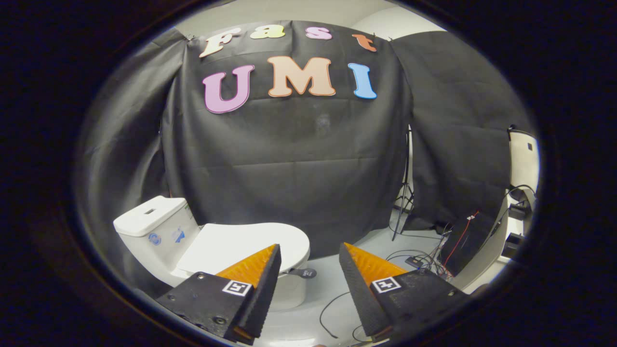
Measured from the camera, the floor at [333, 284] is 50.5 centimeters away.
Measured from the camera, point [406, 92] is 79.4 centimeters away.
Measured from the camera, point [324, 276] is 56.5 centimeters away.
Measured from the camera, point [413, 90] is 77.2 centimeters away.
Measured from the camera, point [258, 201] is 68.6 centimeters away.
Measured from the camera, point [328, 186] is 75.3 centimeters away.
